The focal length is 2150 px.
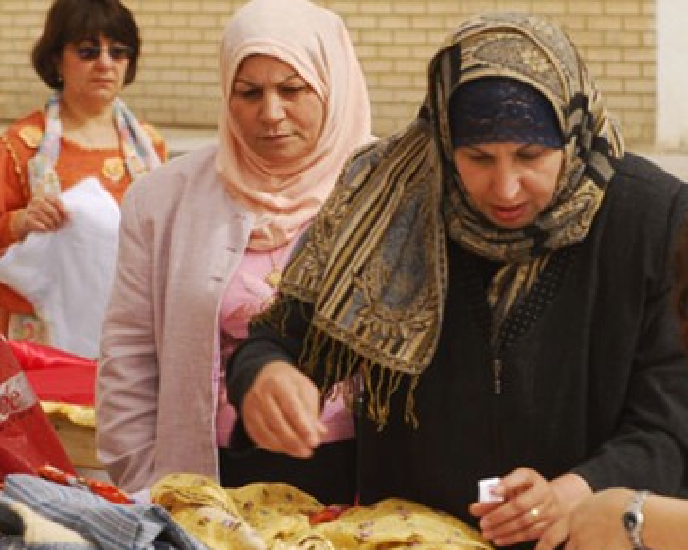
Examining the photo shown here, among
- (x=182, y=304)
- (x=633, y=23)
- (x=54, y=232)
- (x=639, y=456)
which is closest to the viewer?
(x=639, y=456)

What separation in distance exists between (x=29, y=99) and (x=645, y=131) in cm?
495

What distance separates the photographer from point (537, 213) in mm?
3050

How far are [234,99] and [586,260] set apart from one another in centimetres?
113

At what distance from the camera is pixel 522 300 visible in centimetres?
315

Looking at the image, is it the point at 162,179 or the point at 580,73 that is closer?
the point at 580,73

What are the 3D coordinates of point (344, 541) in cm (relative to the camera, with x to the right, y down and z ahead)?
(0, 38, 306)

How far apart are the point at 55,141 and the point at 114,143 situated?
20cm

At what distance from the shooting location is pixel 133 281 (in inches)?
160

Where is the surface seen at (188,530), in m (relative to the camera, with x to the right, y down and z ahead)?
(-0.22, 0.36, 3.06)

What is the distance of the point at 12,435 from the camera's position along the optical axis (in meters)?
4.02

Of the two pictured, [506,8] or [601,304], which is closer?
[601,304]

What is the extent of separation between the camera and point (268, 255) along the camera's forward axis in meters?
4.06

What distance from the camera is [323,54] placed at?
4029 mm

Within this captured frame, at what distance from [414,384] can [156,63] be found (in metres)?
11.7

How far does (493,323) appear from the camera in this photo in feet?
10.4

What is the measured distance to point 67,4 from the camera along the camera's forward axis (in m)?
6.03

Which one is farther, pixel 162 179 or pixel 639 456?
pixel 162 179

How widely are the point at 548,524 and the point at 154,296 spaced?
1419 millimetres

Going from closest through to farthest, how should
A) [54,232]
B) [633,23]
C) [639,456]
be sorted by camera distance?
[639,456] < [54,232] < [633,23]

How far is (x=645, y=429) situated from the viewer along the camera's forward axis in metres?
3.10

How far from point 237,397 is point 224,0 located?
1139 cm

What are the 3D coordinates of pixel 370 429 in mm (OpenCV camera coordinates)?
(41, 241, 3342)
